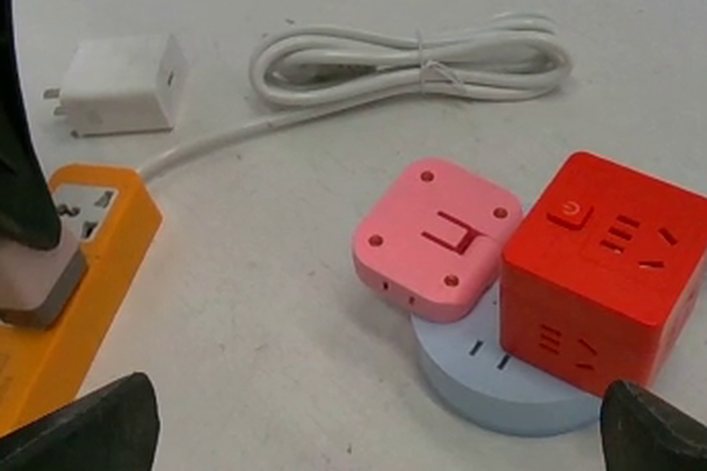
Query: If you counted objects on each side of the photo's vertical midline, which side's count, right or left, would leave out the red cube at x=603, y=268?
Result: left
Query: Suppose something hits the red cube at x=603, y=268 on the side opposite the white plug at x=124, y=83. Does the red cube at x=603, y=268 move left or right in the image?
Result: left
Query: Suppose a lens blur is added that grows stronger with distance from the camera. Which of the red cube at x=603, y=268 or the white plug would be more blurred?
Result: the white plug
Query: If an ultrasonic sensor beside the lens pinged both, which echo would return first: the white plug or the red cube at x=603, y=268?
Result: the red cube
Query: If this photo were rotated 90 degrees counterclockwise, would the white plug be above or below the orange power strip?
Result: above
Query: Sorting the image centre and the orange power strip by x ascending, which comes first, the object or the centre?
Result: the object
